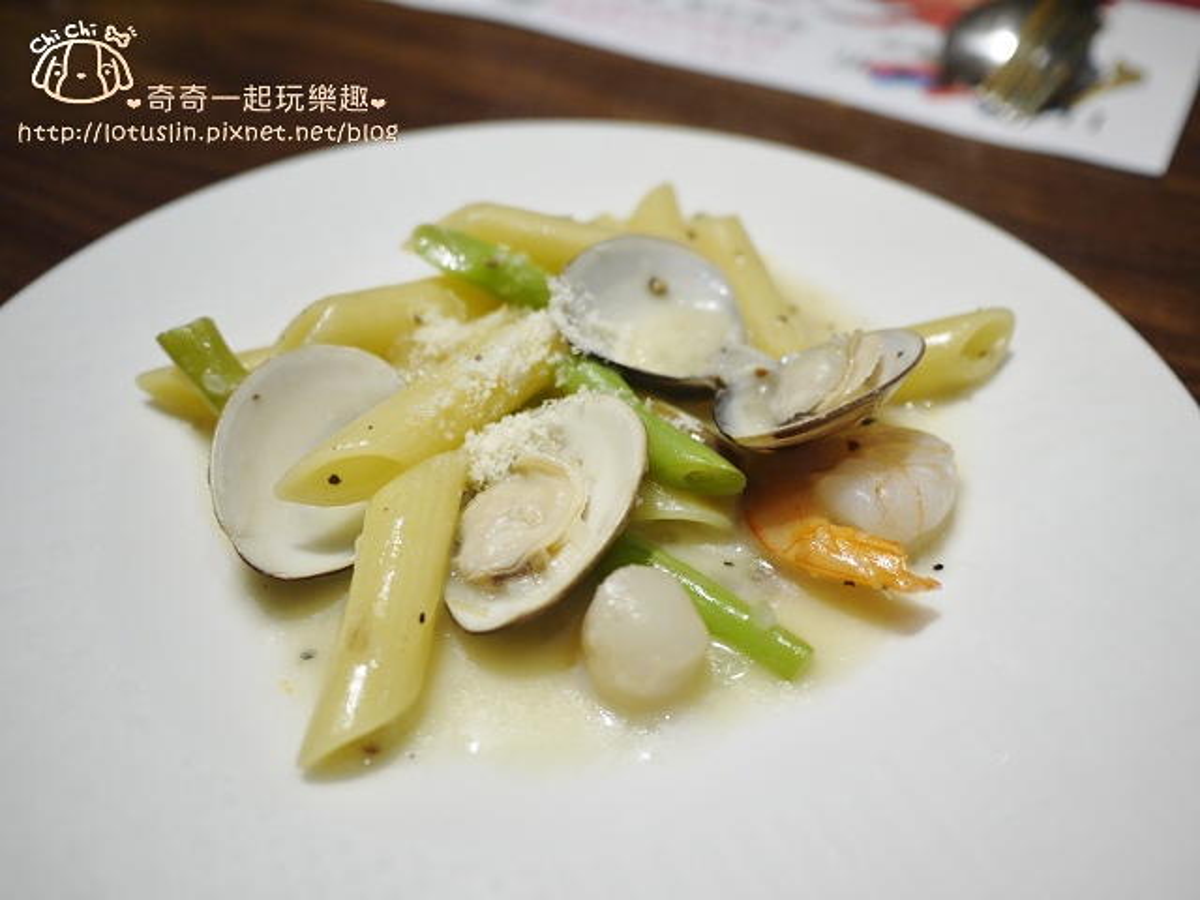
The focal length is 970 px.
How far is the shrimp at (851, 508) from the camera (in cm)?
18.0
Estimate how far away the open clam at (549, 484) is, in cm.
17.0
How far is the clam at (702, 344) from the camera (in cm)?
19.7
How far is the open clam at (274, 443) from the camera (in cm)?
18.1
